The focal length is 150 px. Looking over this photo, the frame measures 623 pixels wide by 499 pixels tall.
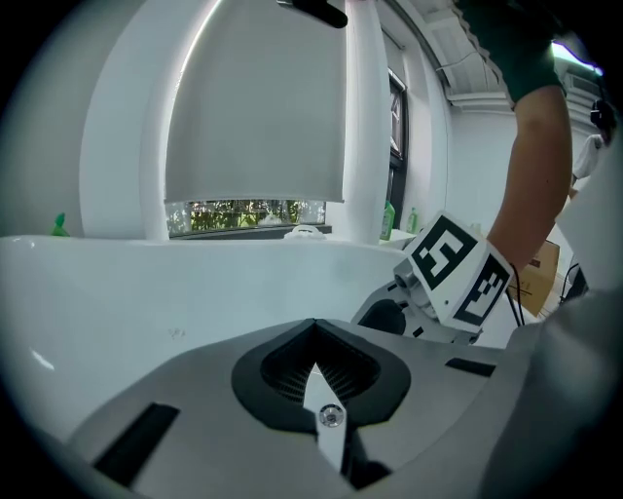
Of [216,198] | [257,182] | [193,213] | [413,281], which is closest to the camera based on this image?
[413,281]

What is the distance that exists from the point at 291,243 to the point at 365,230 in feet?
1.571

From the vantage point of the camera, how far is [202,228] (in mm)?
606

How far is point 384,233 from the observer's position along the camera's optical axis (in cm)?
80.1

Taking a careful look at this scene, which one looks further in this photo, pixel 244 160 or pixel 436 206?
pixel 436 206

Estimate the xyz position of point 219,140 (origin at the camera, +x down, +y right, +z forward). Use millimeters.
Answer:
(-363, -310, 379)

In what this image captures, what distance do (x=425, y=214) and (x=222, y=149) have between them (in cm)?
140.2

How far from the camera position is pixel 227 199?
1.469 ft

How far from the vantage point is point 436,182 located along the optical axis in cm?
105.0

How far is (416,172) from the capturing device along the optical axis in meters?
1.022

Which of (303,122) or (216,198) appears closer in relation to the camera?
(216,198)

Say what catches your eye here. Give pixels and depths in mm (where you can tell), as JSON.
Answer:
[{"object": "green bottle", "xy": [388, 221], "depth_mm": 771}, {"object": "pale grey roller blind", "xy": [254, 98]}]

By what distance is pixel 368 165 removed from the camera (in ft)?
1.949

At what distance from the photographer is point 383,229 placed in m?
0.792

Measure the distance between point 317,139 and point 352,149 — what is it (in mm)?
188

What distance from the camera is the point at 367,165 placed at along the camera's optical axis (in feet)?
1.954

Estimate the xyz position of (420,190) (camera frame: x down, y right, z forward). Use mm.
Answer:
(-493, 910, 1028)

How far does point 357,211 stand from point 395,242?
0.338m
